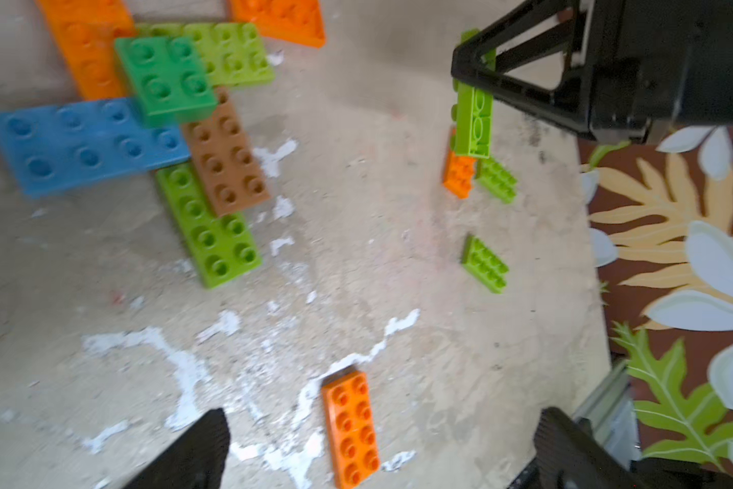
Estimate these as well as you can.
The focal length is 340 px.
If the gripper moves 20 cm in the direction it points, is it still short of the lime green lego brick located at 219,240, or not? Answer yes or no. no
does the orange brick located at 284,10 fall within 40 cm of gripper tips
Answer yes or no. yes
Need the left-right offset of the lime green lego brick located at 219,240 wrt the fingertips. left by 9.2 cm
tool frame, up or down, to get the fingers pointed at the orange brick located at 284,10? up
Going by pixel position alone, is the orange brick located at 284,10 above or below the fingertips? above
